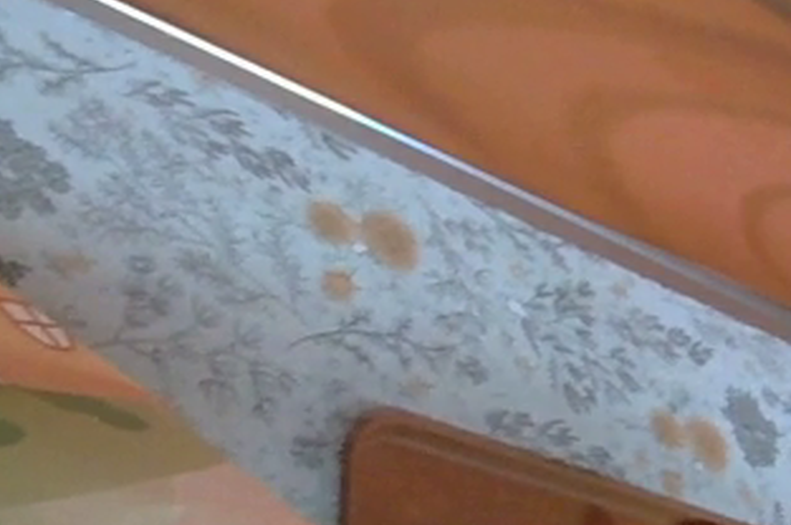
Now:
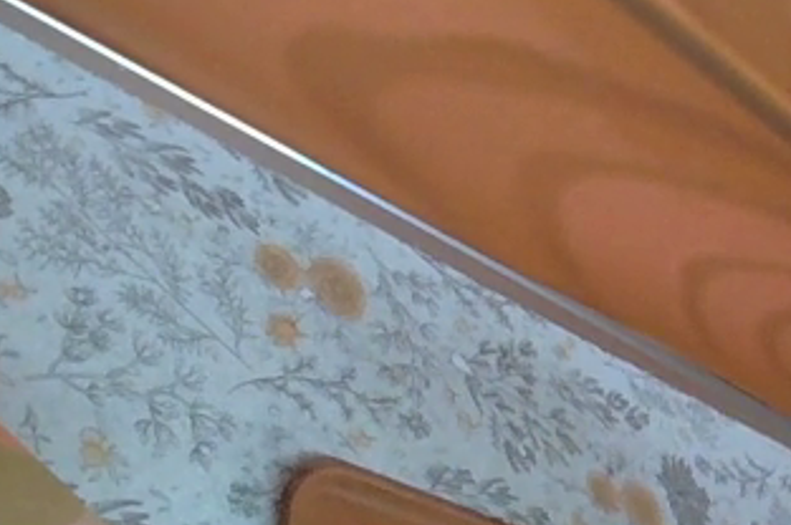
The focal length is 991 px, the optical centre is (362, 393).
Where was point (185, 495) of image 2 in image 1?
[250, 450]
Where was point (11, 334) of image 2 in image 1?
[77, 304]
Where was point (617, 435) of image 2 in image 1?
[680, 371]
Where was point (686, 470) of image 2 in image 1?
[752, 403]
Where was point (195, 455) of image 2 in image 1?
[257, 411]
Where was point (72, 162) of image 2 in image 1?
[124, 134]
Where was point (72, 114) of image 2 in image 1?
[122, 87]
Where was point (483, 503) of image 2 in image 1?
[544, 445]
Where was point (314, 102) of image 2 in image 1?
[359, 56]
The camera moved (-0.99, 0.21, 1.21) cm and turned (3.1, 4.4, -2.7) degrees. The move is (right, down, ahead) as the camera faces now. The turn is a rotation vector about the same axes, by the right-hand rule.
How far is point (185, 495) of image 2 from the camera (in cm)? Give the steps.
Match in image 1: (250, 450)
Lens distortion: small
With the camera's turn undone = (250, 450) rotated by (-3.1, -4.4, 2.7) degrees = (168, 498)
Parallax in x = 168 - 185 = -17 px
Pixels from centre = 168 - 362 = -194 px
Depth = (focal length × move right - pixels from centre × move ahead) / parallax = (991 × (-0.99) - (-194) × 1.21) / (-17) = (-981.09 - (-234.74)) / (-17) = -746.35 / (-17) = 43.9 cm
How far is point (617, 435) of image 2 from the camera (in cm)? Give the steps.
Match in image 1: (680, 371)
Lens distortion: small
With the camera's turn undone = (680, 371) rotated by (-3.1, -4.4, 2.7) degrees = (598, 437)
Parallax in x = 598 - 617 = -19 px
Pixels from centre = 598 - 362 = 236 px
Depth = (focal length × move right - pixels from centre × move ahead) / parallax = (991 × (-0.99) - 236 × 1.21) / (-19) = (-981.09 - 285.56) / (-19) = -1266.65 / (-19) = 66.7 cm
